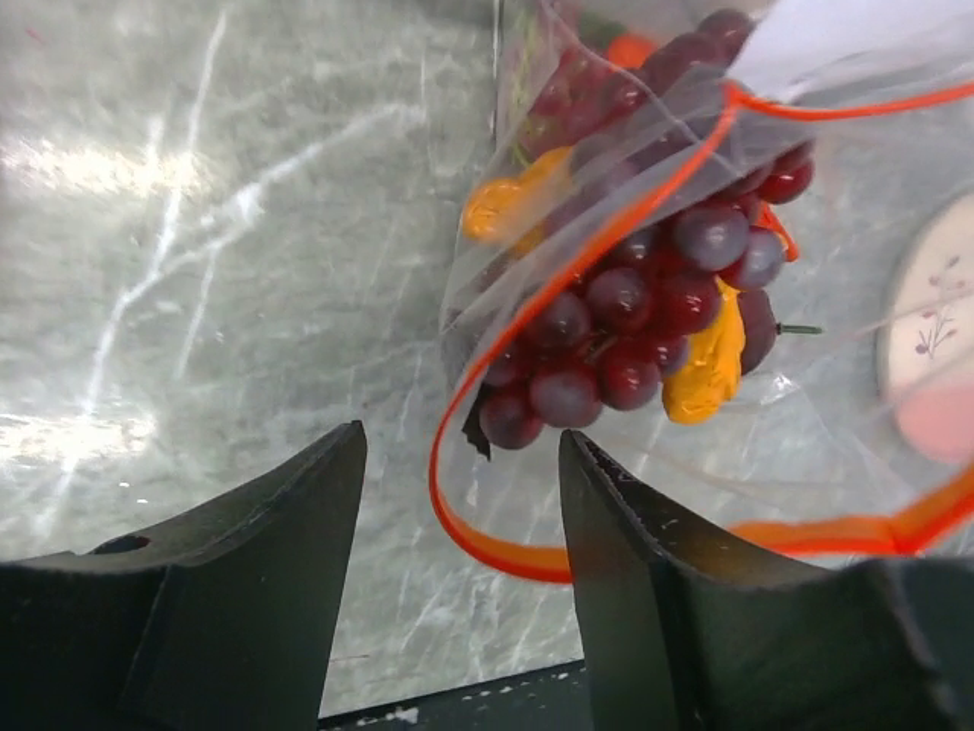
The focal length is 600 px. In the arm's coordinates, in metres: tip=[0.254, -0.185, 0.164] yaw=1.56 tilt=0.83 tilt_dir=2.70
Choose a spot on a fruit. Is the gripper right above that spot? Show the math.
Fruit: pixel (509, 422)
Where the gripper would land: (345, 365)
Offset right in the image ≈ 0.023 m
Offset up in the image ≈ -0.002 m
Image right, in the arm's axes = (cos(yaw), sin(yaw)) = (cos(1.56), sin(1.56)) = (0.011, 1.000)
Image up, in the arm's axes = (-sin(yaw), cos(yaw)) = (-1.000, 0.011)
Move = offset right × image right + offset up × image up = 0.023 × (0.011, 1.000) + (-0.002) × (-1.000, 0.011) = (0.002, 0.023) m
Goal = tip + move = (0.254, -0.185) + (0.002, 0.023) = (0.256, -0.162) m
Length of the move = √(0.002² + 0.023²) = 0.023 m
Lined up (within 0.02 m)? 0.023 ≥ 0.02, so no
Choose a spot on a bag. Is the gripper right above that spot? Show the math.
Bag: pixel (630, 274)
Where the gripper would land: (345, 365)
Offset right in the image ≈ 0.057 m
Offset up in the image ≈ 0.042 m
Image right, in the arm's axes = (cos(yaw), sin(yaw)) = (cos(1.56), sin(1.56)) = (0.011, 1.000)
Image up, in the arm's axes = (-sin(yaw), cos(yaw)) = (-1.000, 0.011)
Move = offset right × image right + offset up × image up = 0.057 × (0.011, 1.000) + 0.042 × (-1.000, 0.011) = (-0.041, 0.057) m
Goal = tip + move = (0.254, -0.185) + (-0.041, 0.057) = (0.213, -0.128) m
Length of the move = √((-0.041)² + 0.057²) = 0.070 m
Lined up (within 0.02 m)? 0.070 ≥ 0.02, so no
